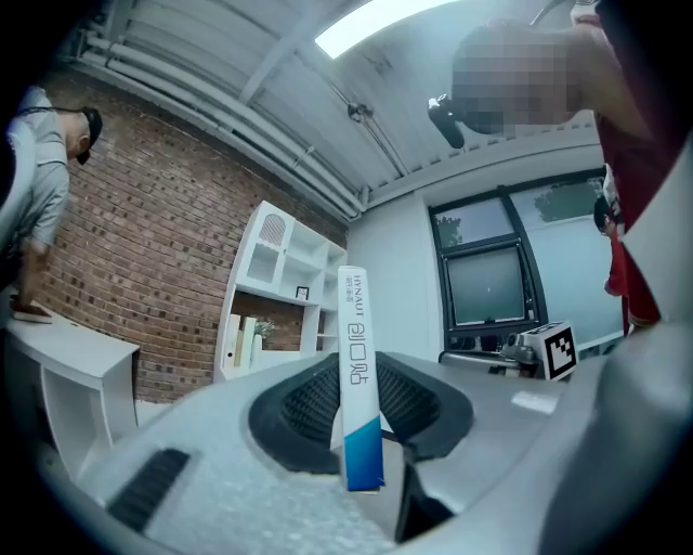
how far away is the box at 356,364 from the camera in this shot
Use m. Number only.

0.094

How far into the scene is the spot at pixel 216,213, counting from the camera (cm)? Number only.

103.8

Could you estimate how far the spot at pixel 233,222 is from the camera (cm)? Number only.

115.1

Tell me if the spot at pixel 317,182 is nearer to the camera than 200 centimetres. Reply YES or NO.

YES

